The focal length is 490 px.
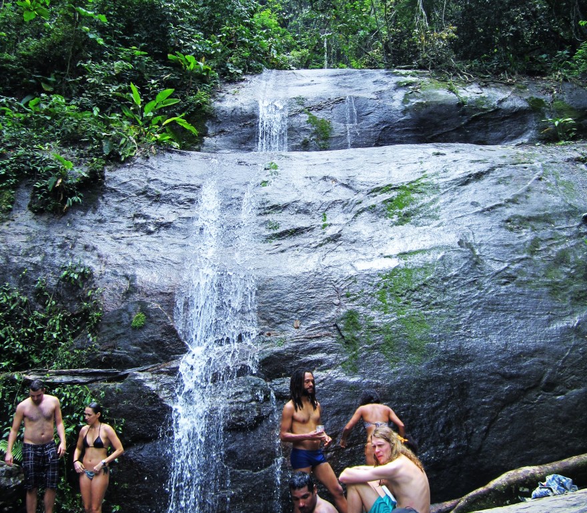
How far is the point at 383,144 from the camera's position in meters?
10.7

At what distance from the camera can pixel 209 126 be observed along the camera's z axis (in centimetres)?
1101

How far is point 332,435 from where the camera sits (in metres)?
5.77

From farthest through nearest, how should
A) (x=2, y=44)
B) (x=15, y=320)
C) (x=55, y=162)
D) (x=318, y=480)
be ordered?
(x=2, y=44), (x=55, y=162), (x=15, y=320), (x=318, y=480)

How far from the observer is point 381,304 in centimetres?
659

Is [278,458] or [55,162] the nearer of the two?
[278,458]

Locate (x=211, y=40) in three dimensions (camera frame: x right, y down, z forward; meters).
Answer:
(-2.15, -5.67, 12.80)

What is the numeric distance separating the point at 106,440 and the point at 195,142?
275 inches

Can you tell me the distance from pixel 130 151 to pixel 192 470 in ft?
18.9

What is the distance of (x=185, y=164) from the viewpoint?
29.6 ft

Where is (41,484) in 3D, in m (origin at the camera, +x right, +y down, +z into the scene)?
(-2.86, 2.59, 5.52)

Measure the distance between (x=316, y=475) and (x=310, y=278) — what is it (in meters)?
2.64

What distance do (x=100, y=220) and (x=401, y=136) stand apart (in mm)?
6530

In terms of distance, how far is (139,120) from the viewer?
9617mm

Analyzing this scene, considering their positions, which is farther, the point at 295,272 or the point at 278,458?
the point at 295,272

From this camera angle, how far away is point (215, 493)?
5.55 metres

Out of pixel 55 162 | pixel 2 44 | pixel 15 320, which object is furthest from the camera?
pixel 2 44

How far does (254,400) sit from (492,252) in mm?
3909

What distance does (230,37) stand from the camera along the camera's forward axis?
44.1 feet

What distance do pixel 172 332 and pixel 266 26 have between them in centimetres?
1287

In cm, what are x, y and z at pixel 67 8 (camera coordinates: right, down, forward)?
(-502, -552, 1082)

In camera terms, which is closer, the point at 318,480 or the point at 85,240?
the point at 318,480

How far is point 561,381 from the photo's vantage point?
5.94 m
